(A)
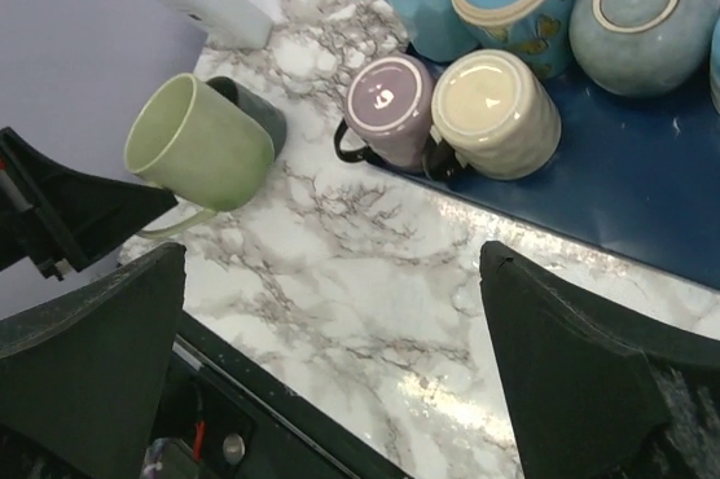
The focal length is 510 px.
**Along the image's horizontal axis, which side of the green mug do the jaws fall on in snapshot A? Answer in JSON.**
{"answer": "right"}

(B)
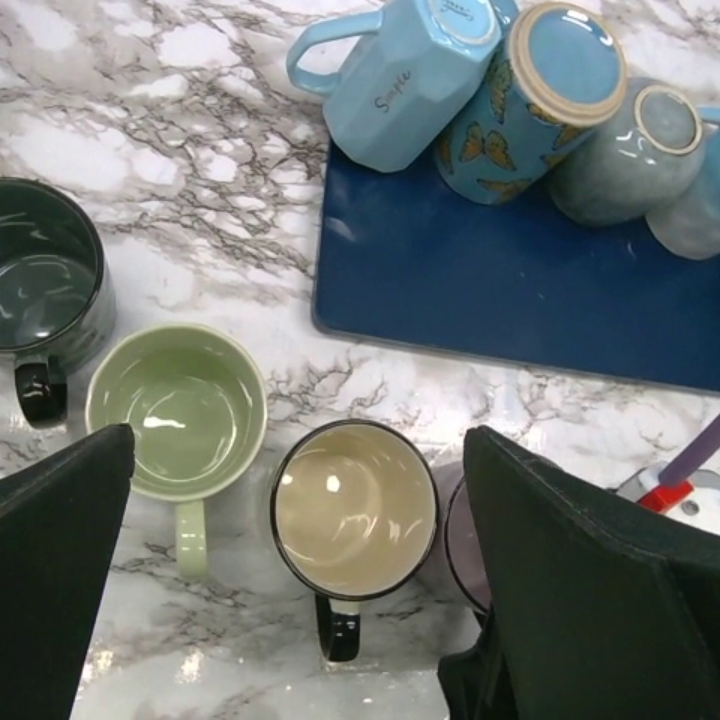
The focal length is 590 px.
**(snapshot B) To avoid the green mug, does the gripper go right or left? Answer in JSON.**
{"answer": "right"}

